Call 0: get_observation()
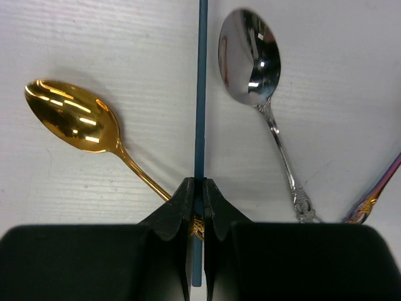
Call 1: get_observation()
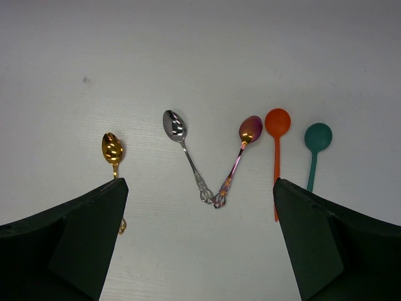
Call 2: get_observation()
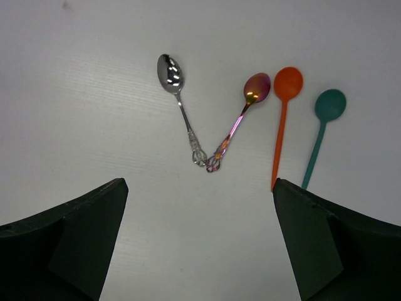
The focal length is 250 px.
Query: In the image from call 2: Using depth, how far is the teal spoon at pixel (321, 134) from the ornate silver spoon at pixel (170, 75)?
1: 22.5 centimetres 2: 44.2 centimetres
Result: 1
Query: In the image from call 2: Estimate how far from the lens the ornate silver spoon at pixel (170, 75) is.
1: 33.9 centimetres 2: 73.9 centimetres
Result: 1
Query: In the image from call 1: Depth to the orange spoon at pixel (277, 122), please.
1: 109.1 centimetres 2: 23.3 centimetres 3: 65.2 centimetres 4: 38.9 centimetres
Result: 4
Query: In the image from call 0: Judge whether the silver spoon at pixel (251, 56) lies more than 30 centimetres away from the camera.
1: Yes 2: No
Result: 2
